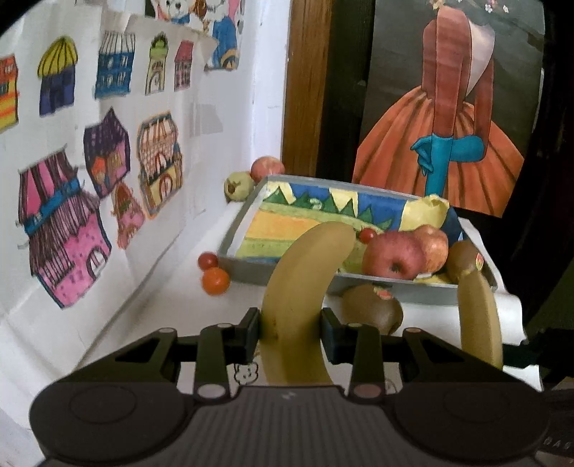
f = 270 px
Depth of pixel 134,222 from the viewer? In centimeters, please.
Approximately 22.9 centimeters.

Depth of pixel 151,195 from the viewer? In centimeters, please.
Approximately 25.1 centimeters.

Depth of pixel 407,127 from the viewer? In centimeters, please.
Approximately 65.6 centimeters.

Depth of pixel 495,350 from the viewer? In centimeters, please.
Approximately 12.8 centimeters.

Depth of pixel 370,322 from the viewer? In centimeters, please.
Approximately 23.5 centimeters.

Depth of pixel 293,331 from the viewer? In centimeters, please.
Approximately 12.9 centimeters.

